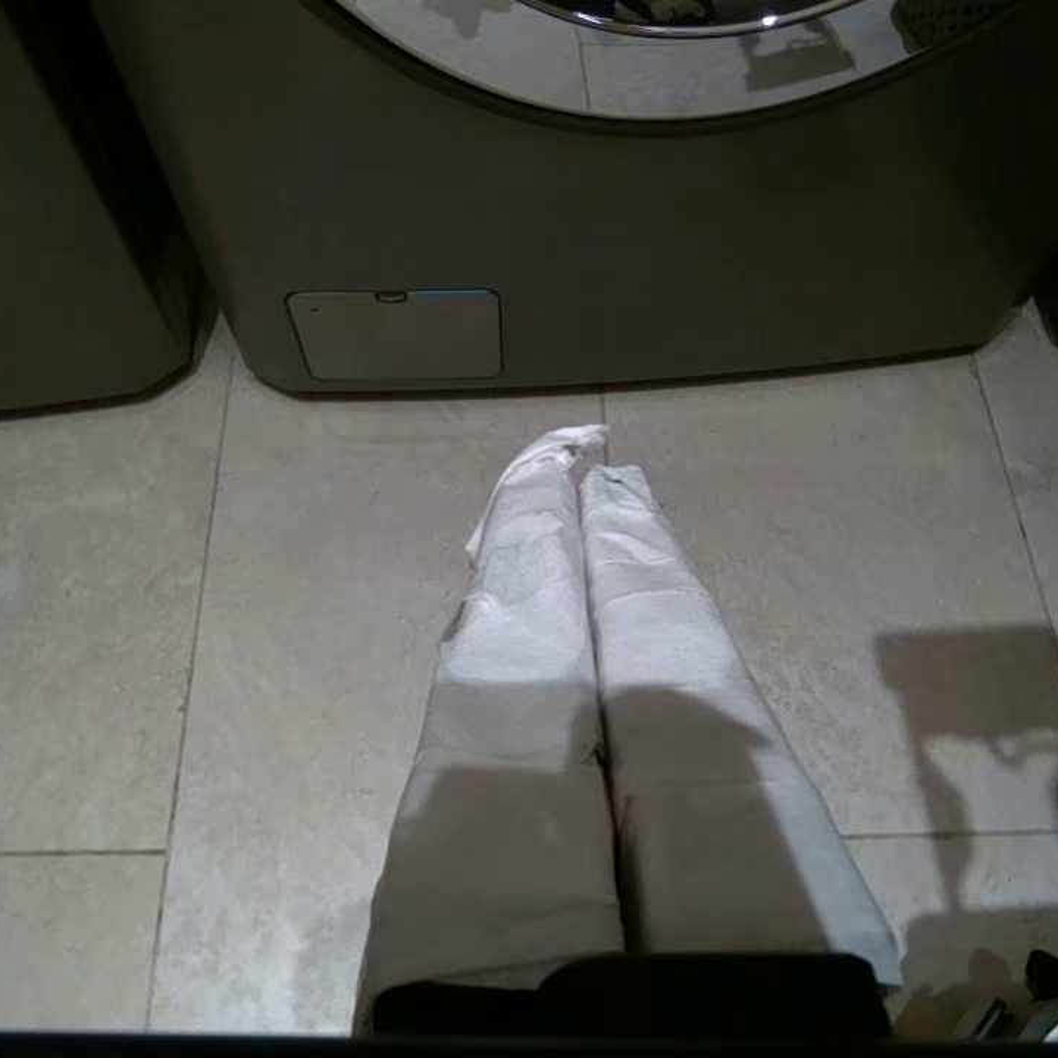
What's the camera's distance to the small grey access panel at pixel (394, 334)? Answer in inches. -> 29.7
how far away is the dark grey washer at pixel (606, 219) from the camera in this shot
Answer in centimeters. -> 65.1
